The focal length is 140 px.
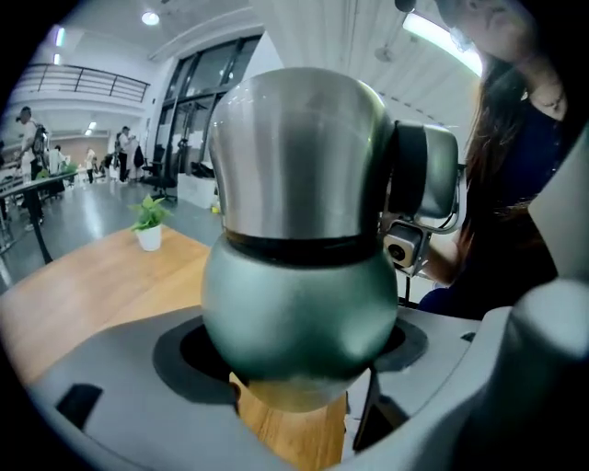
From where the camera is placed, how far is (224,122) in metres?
0.04

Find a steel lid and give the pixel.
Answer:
(299, 156)
